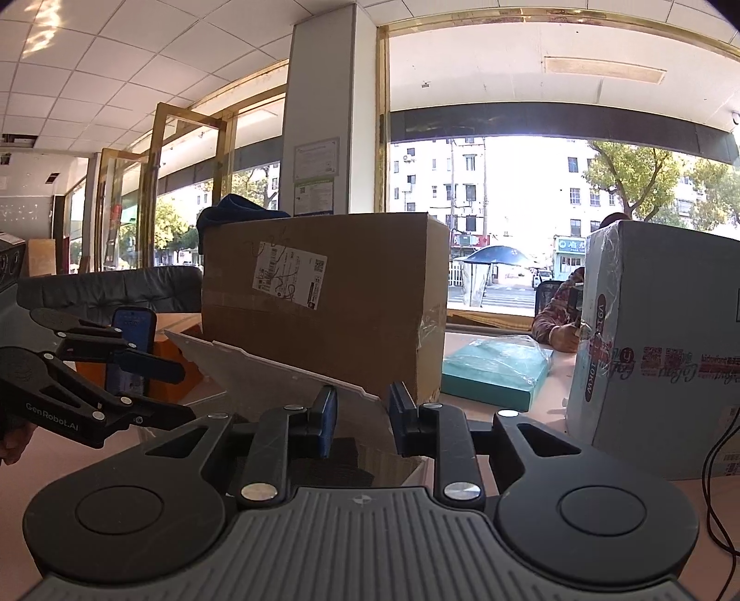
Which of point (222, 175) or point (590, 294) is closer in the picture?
point (590, 294)

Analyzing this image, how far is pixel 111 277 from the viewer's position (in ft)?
5.579

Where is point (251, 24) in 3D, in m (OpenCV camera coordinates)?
(-0.755, -2.016, 1.726)

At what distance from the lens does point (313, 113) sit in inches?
71.68

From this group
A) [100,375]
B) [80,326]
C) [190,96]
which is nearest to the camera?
[80,326]

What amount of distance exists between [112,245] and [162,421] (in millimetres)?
4425

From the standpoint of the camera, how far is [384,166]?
2129 millimetres

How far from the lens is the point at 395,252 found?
424 millimetres

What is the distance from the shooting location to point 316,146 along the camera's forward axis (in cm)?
184.3

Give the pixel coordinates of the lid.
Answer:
(278, 374)

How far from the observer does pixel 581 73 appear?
2.041m

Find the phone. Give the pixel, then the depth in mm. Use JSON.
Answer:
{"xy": [131, 332], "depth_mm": 432}

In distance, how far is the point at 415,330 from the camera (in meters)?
0.421

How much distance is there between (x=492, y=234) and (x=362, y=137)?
2133mm

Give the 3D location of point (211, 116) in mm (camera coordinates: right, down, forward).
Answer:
(-1394, -1828, 2689)

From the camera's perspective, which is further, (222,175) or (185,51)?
(222,175)

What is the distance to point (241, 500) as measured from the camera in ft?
0.176

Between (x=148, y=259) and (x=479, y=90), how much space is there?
347.7 centimetres

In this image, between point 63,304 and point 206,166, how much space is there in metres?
2.370
